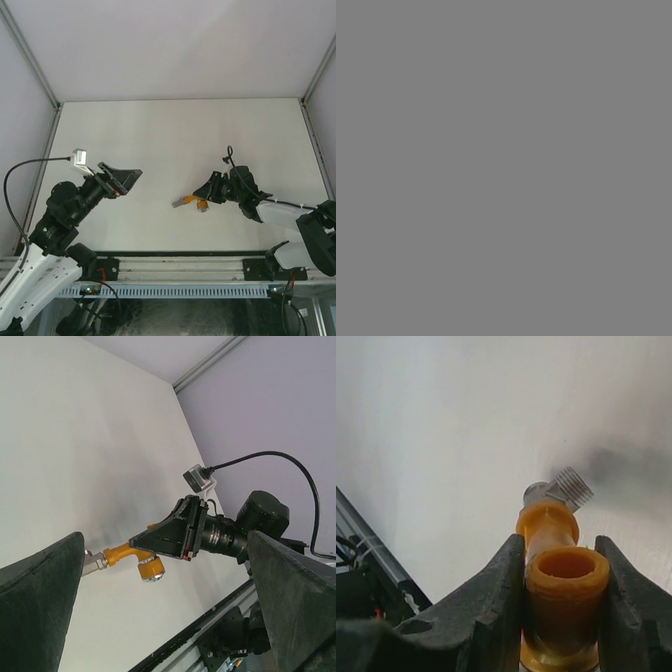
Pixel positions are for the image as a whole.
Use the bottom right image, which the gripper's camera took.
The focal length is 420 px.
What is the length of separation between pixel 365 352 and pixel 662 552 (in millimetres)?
434

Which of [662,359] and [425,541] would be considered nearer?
[662,359]

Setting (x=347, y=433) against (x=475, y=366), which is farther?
(x=347, y=433)

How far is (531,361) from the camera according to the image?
25.0 cm

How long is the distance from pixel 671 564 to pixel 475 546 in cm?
17.8

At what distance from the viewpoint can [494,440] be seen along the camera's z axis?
0.964ft

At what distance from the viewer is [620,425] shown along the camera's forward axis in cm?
19.6

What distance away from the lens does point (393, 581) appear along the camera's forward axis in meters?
0.479

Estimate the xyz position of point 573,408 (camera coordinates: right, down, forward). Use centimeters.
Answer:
(3.8, -5.1, 22.3)

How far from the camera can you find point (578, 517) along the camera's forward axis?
0.229 metres

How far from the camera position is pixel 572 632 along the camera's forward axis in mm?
114

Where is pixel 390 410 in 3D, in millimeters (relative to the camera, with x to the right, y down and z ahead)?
(-115, -97, 453)

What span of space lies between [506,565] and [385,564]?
1.345 ft

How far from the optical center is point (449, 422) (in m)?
0.346

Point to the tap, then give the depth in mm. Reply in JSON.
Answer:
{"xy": [565, 584], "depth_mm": 109}

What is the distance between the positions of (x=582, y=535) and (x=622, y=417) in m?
0.069

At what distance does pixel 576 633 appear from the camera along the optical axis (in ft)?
0.375

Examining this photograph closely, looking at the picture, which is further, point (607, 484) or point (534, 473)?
point (534, 473)
